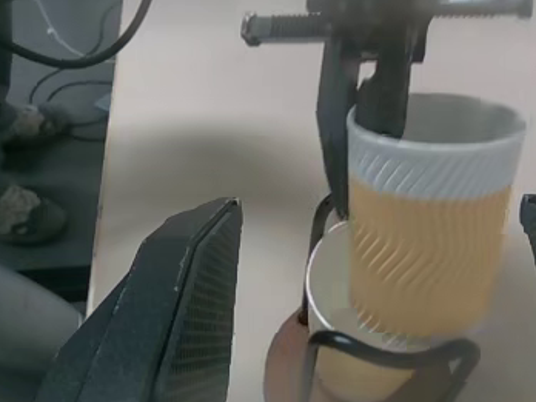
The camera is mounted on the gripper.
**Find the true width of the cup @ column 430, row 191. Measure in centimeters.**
5.6 cm

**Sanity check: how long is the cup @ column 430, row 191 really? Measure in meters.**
0.094 m

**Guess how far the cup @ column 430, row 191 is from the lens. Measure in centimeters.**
20.3 cm

